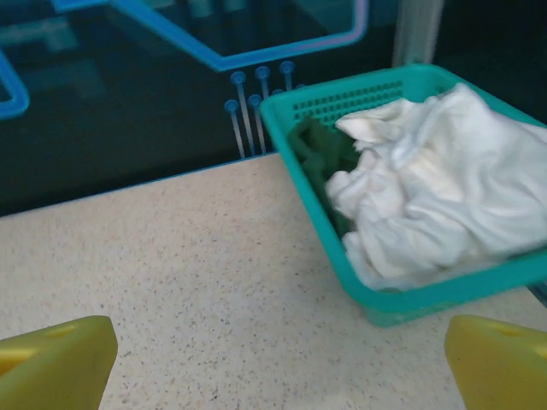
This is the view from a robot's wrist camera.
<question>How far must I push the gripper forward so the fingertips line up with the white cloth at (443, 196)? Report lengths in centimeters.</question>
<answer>about 21.4 centimeters</answer>
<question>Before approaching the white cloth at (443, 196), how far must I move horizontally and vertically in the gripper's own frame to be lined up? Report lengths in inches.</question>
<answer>right: 6.1 inches, then down: 2.2 inches</answer>
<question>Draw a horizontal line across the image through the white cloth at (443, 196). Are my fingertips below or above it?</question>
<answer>below</answer>
